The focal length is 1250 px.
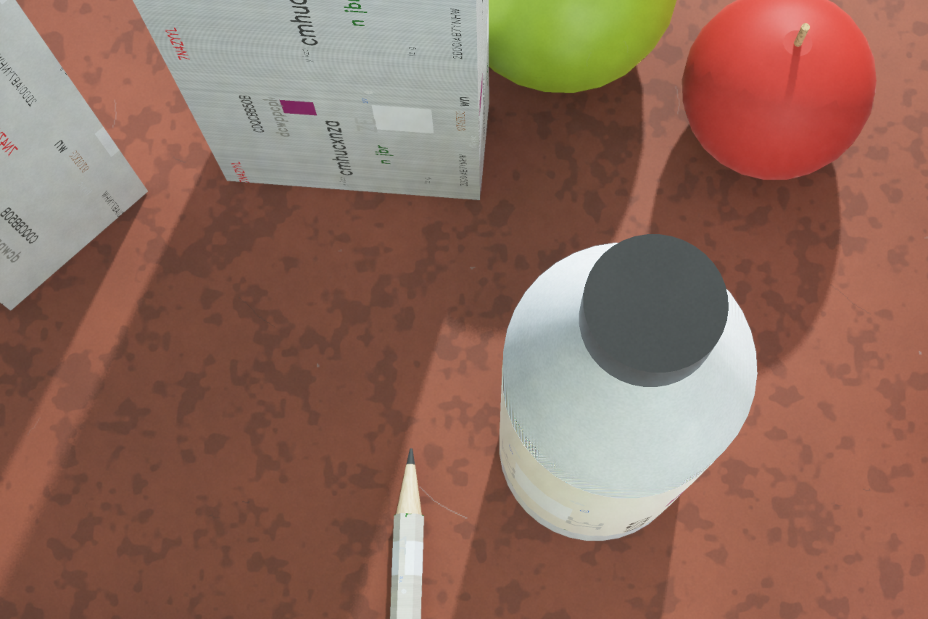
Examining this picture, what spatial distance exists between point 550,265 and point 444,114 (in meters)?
0.081

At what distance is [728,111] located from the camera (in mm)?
401

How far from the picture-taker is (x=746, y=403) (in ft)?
0.984

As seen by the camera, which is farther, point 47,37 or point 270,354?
point 47,37

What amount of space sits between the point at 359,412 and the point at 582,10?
0.150 m

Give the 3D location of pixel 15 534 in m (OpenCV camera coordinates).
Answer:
(-0.148, 0.074, 0.412)

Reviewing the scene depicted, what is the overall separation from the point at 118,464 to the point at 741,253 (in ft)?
0.736

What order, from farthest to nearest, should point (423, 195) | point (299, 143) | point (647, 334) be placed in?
1. point (423, 195)
2. point (299, 143)
3. point (647, 334)

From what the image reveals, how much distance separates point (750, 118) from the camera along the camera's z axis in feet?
1.303

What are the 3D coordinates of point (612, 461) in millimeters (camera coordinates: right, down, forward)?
(35, 35, 291)

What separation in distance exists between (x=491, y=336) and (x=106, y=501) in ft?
0.458

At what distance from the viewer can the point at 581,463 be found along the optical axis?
0.969ft

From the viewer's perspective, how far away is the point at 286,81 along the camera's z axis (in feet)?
1.198

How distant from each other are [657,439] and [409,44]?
12.8cm

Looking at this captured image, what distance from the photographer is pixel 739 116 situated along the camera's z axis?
0.399 m

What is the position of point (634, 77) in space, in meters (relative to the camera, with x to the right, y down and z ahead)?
(0.062, -0.085, 0.455)

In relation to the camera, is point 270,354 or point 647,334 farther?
point 270,354

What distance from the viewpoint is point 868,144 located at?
446 mm

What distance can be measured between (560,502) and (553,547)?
6.4 cm

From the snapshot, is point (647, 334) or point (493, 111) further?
point (493, 111)

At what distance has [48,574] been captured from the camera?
40.8 cm

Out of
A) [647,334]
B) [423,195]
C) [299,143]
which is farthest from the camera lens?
[423,195]

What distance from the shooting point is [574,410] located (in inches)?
11.26
